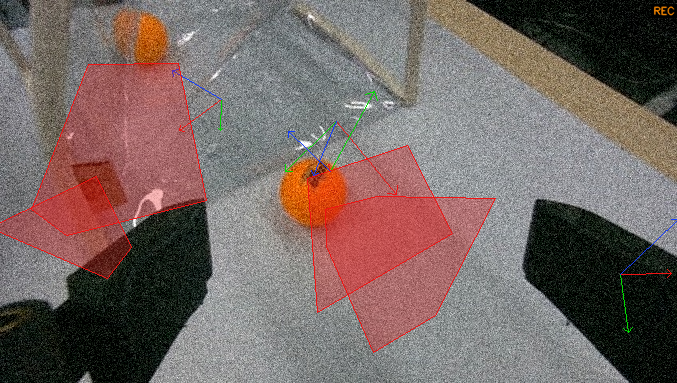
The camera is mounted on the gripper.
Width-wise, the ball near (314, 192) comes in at 3.9 cm.
